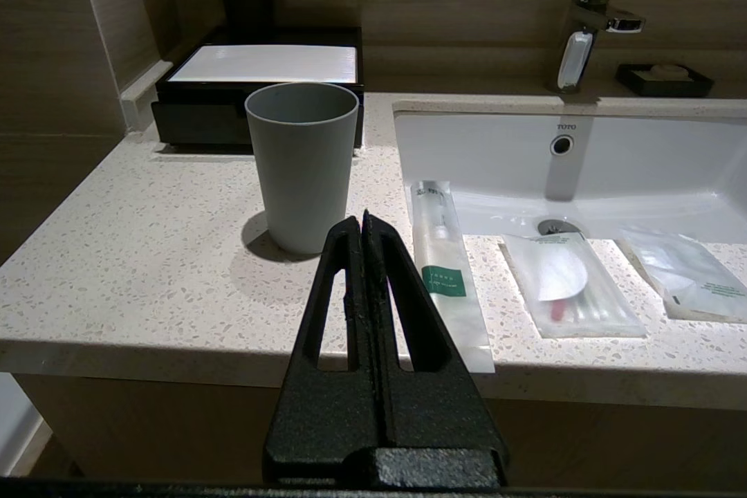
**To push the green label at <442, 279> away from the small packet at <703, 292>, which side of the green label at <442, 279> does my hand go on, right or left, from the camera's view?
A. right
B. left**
A

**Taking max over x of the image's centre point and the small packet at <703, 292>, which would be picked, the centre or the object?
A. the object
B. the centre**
A

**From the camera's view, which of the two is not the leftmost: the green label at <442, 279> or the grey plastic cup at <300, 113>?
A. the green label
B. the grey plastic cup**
A

